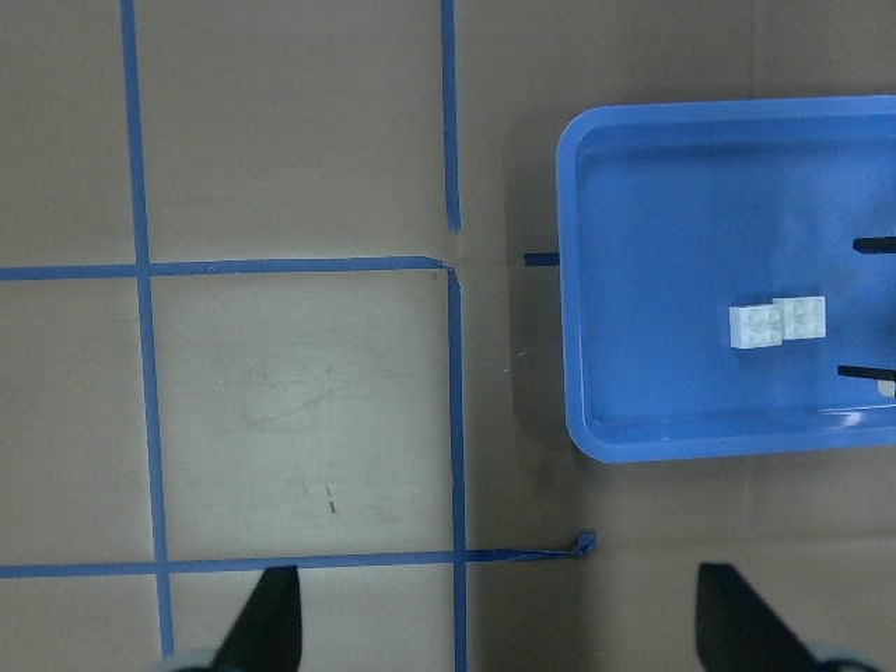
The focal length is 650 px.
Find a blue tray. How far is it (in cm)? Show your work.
Pixel: (702, 209)
Opposite edges: (725, 103), (738, 453)
Span in pixels = √((738 - 725)² + (453 - 103)²) = 350 px
Real span ≈ 26.2 cm
Depth = focal length × real span / span in pixels = 650 × 26.2 / 350 = 48.7 cm
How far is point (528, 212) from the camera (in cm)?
50.8
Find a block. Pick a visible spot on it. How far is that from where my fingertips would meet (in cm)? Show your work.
Where the fingertips would meet: at (501, 571), depth ≈ 16.0 cm
Block: at (753, 322), depth ≈ 50.0 cm
Ahead = object depth - fingertip depth = 50.0 - 16.0 = 34.0 cm
Right of the fingertips ≈ 22.0 cm
Down from the fingertips ≈ -7.0 cm
Distance = √(ahead² + right² + down²) = √(34.0² + 22.0² + (-7.0)²) = 41.1 cm
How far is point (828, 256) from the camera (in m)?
0.518
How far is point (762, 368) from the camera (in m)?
0.524
